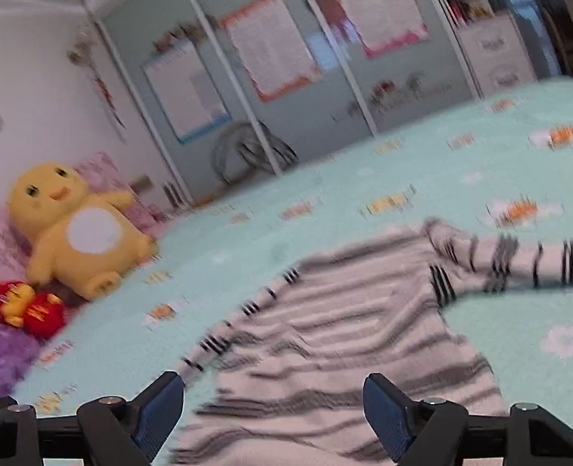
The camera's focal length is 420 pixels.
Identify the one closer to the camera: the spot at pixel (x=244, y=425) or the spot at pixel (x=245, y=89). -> The spot at pixel (x=244, y=425).
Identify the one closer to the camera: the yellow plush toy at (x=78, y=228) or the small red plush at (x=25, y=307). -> The small red plush.
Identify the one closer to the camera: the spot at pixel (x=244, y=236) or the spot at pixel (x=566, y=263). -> The spot at pixel (x=566, y=263).
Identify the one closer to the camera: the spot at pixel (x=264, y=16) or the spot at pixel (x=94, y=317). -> The spot at pixel (x=94, y=317).
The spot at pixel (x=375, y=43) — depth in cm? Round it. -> 227 cm.
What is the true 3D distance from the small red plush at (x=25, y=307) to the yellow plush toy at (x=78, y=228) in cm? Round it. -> 37 cm.
